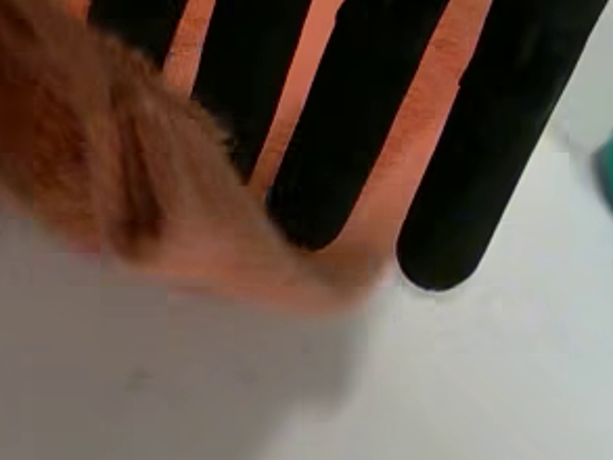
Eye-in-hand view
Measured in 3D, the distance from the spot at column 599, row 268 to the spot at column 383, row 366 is 4.3 in.
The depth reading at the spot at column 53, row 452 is 5.1 in.
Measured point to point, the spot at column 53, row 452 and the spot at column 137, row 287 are 1.6 in apart.
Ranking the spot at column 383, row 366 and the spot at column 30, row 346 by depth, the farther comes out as the spot at column 383, row 366.
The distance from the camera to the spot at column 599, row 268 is 10.6 in.
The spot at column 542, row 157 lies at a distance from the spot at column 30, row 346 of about 7.9 in.
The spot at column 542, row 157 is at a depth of 11.4 in.
